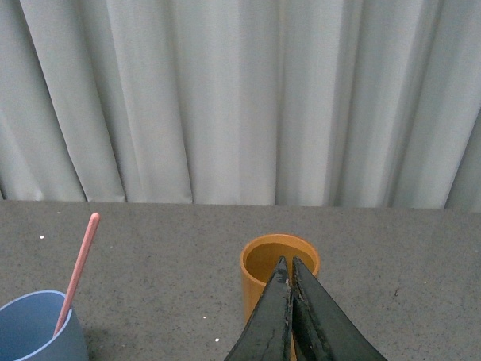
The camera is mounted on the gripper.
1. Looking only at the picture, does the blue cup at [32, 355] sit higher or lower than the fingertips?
lower
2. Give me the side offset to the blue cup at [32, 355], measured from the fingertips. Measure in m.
left: 0.184 m
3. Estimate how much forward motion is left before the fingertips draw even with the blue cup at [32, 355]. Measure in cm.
7.4 cm
